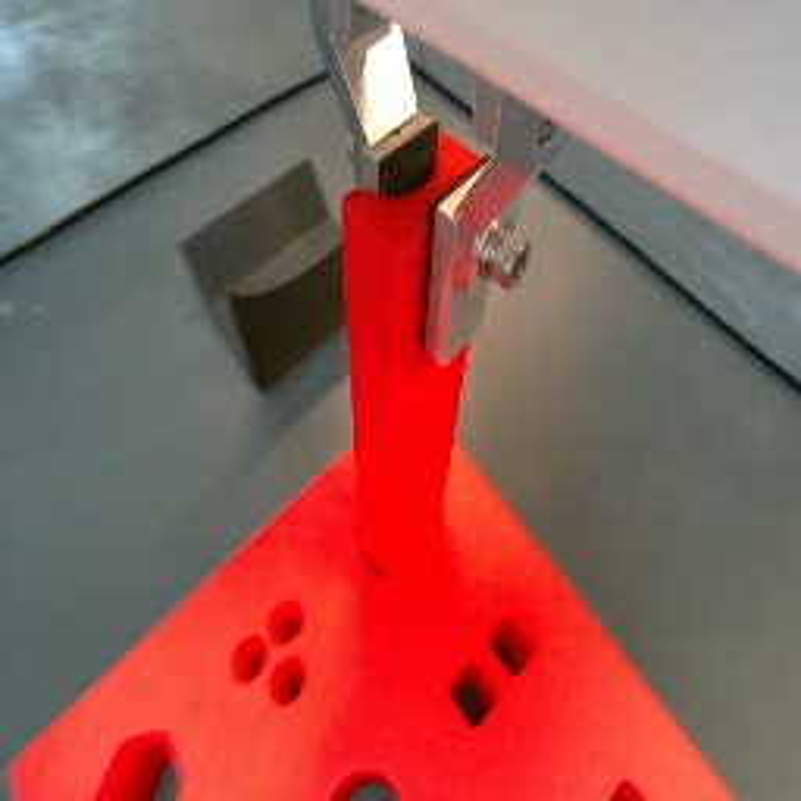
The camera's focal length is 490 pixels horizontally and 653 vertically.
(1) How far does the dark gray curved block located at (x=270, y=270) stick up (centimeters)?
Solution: 6.6
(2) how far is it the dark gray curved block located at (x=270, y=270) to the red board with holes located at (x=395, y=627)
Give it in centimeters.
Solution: 25.1
